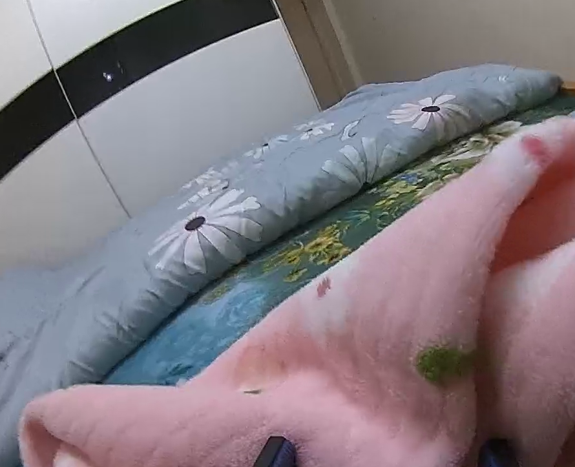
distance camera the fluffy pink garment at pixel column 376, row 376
11.3 cm
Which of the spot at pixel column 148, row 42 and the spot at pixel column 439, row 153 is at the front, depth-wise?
The spot at pixel column 439, row 153
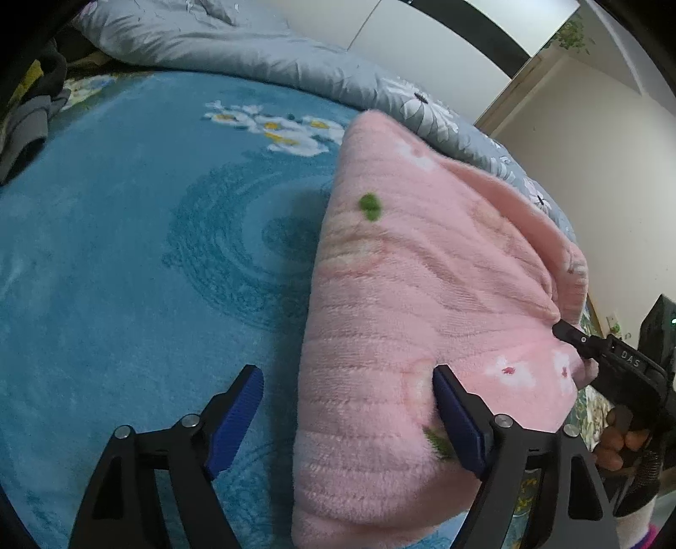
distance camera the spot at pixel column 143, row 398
9.7 cm
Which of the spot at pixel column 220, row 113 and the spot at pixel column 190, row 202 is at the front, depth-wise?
The spot at pixel column 190, row 202
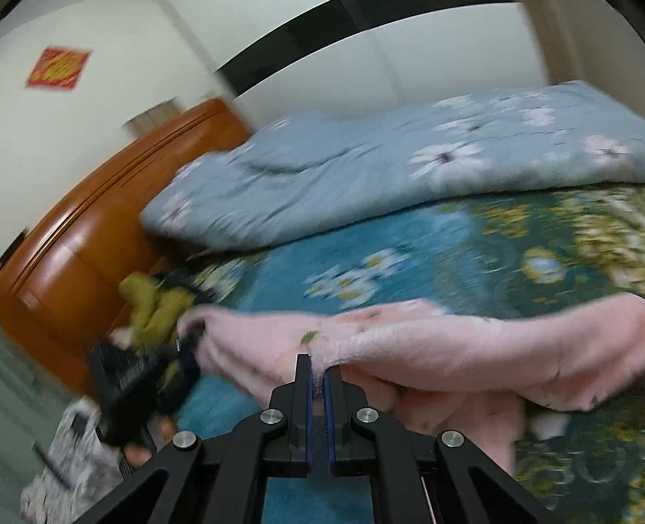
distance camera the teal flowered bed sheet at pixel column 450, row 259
47.2 cm
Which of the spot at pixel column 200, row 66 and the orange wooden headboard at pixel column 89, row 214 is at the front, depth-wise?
The orange wooden headboard at pixel column 89, row 214
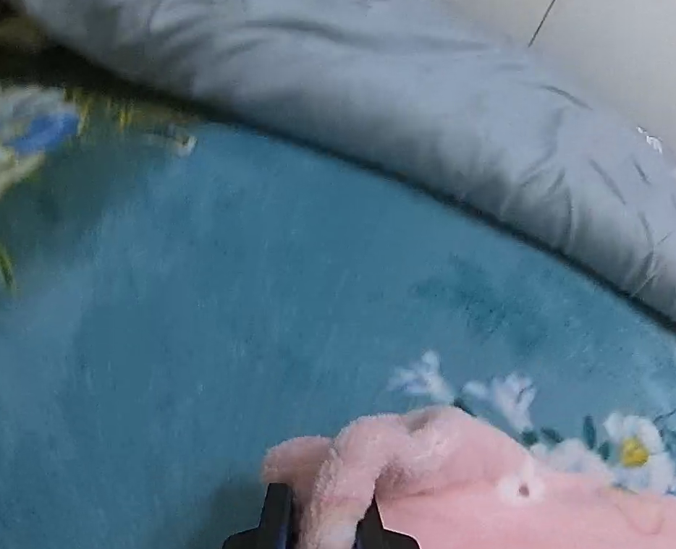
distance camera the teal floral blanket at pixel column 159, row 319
18.8 cm
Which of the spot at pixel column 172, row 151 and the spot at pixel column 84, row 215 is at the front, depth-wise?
The spot at pixel column 84, row 215
